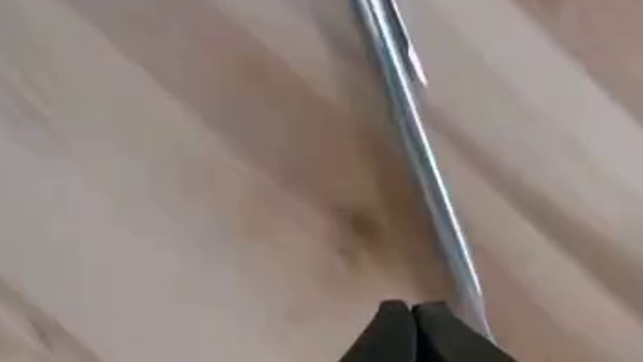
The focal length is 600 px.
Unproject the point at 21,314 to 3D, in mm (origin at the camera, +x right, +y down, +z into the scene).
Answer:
(-96, 43, 195)

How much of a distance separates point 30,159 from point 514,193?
5.82 inches

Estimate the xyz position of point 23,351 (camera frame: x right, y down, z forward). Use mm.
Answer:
(-97, 56, 197)

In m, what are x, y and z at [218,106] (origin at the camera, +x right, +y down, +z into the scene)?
(-0.030, -0.022, 0.182)

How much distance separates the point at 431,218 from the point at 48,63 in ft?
0.402

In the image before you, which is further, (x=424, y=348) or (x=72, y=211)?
(x=72, y=211)

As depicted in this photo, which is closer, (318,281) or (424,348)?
(424,348)

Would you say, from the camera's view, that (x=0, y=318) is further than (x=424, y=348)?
Yes

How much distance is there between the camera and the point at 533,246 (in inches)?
7.20

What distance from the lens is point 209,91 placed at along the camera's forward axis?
18.1cm

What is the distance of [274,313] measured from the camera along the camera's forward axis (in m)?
0.191

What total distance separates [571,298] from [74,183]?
6.28 inches

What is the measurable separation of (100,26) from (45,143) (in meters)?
0.039

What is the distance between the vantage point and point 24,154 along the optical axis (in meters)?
0.187

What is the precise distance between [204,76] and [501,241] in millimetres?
103

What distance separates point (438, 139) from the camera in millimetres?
180

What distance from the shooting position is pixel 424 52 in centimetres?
17.6

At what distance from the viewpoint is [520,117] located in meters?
0.177

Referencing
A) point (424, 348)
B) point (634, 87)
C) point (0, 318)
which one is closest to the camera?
point (424, 348)

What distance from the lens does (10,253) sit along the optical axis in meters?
0.192

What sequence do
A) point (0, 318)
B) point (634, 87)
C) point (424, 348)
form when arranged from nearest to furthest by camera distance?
point (424, 348) < point (634, 87) < point (0, 318)

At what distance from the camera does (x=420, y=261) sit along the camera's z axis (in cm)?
18.6

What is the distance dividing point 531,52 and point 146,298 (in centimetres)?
14.0
